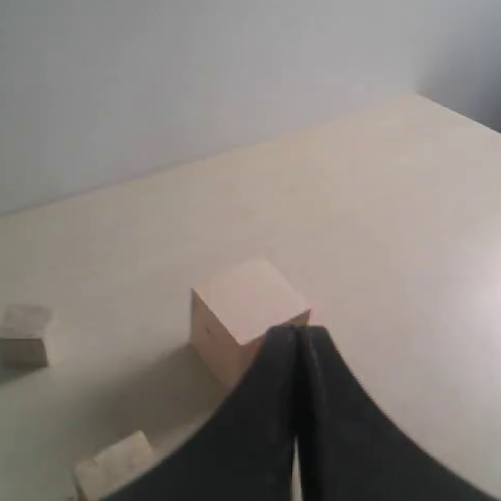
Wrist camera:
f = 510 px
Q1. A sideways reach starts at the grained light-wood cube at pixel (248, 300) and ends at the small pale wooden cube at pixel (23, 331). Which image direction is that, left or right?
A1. Left.

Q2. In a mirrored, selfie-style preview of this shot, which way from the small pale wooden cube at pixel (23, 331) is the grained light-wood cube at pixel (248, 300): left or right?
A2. Left.

